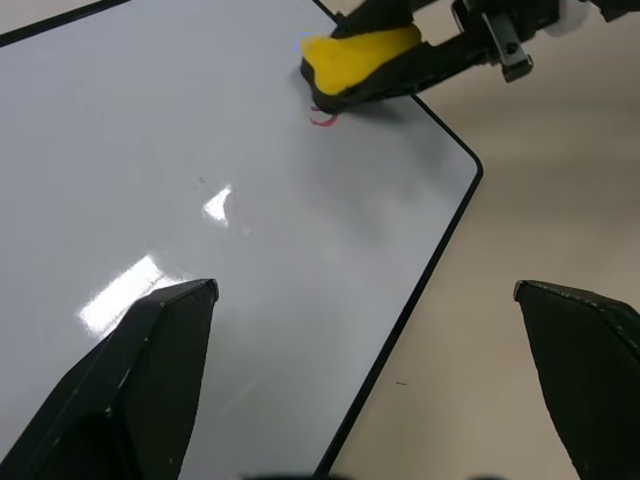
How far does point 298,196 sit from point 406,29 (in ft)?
0.34

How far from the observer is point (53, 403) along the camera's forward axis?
0.198ft

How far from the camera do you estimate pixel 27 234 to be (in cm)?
14.7

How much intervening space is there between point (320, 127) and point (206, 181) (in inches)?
2.82

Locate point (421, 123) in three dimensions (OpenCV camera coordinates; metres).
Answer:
(0.061, -0.070, 0.276)

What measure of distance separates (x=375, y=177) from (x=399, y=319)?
0.08 metres

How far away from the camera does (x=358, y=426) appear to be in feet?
0.57

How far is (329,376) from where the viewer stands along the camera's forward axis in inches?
6.92

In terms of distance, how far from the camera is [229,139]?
0.20 meters

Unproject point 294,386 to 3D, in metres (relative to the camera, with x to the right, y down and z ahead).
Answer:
(-0.009, 0.054, 0.167)

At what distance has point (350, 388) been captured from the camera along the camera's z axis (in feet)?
0.58

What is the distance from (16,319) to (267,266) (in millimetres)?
85

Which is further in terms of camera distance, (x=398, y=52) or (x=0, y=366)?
(x=398, y=52)

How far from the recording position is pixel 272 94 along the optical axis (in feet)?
0.74

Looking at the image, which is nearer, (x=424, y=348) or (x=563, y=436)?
(x=563, y=436)

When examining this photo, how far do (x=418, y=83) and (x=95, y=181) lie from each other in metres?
0.15

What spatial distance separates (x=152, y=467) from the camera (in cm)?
6.6

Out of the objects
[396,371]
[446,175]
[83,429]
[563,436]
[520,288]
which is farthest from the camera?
[446,175]

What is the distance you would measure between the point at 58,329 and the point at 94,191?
51 millimetres

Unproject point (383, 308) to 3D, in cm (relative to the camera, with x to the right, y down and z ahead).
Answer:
(2.8, 3.1, 20.3)

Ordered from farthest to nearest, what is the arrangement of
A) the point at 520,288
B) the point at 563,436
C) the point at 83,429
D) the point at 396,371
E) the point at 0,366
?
1. the point at 396,371
2. the point at 0,366
3. the point at 520,288
4. the point at 563,436
5. the point at 83,429

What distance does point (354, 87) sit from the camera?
226 mm

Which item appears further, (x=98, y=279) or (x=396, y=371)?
(x=396, y=371)
